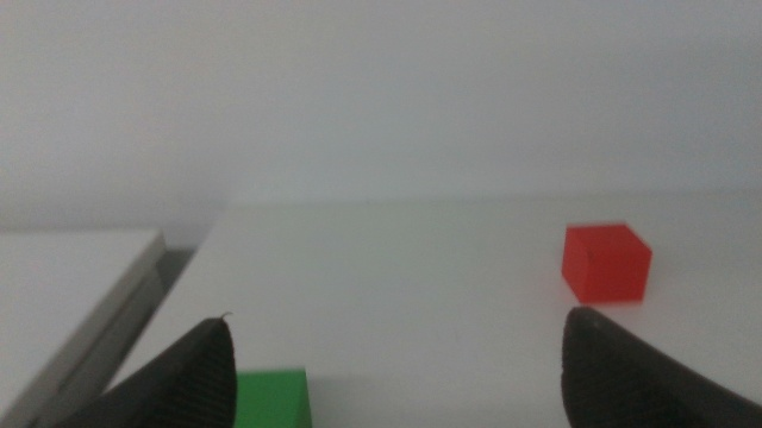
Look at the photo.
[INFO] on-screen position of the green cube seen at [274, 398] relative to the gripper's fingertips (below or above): below
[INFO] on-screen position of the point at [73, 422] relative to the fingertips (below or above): below
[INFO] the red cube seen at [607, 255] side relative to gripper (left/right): right
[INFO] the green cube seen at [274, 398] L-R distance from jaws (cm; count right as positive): -6.3
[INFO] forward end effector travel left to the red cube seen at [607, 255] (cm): 28.0
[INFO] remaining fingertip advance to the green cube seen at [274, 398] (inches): 5.4
